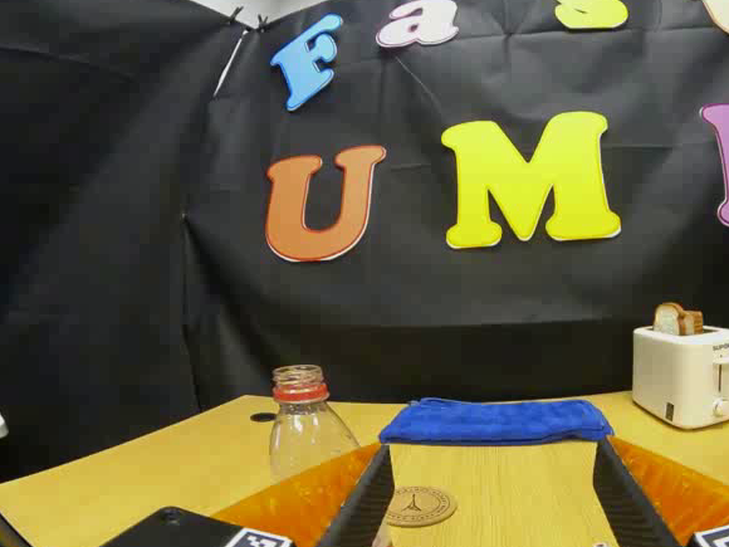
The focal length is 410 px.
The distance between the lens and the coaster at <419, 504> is 14 inches.
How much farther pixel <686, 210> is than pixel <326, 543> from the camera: 18 inches.
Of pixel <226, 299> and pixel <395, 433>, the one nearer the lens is pixel <395, 433>.
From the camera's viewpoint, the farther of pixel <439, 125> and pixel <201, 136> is pixel <201, 136>.
